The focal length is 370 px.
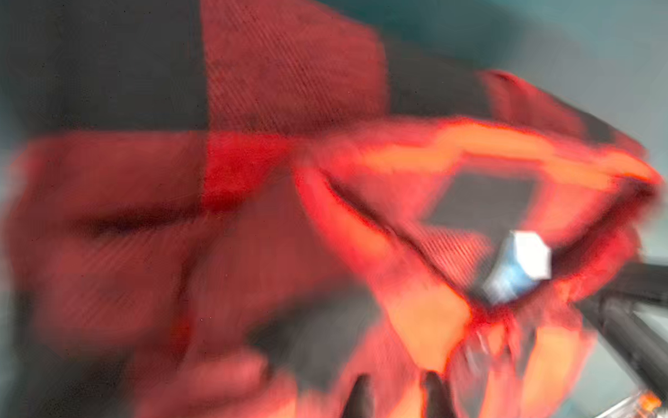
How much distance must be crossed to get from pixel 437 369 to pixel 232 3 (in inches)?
4.60

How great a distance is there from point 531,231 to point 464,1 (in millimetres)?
76

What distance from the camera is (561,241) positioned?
129 millimetres

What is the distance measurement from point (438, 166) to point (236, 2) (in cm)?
5.7

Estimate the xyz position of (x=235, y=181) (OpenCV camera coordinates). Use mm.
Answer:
(-21, -6, 90)

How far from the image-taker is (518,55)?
0.441 feet

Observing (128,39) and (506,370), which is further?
(506,370)

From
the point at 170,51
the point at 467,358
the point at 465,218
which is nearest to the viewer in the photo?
the point at 170,51

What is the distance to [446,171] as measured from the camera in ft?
0.308

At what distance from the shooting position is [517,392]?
6.22 inches

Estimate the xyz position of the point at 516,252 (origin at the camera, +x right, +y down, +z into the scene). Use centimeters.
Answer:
(6.2, 1.4, 11.9)

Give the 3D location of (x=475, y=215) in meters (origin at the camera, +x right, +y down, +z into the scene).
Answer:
(0.042, 0.002, 0.105)

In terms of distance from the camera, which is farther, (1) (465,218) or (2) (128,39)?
(1) (465,218)

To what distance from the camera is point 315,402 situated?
106 mm

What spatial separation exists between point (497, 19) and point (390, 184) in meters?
0.080

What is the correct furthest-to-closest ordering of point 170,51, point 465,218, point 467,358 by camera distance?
point 467,358 → point 465,218 → point 170,51

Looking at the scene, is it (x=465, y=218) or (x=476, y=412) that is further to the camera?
(x=476, y=412)

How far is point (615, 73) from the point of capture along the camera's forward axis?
16.0 cm

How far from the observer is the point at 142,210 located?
86 millimetres

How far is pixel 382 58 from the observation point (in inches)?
3.63

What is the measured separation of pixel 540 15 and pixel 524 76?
22mm

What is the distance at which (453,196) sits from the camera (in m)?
0.099
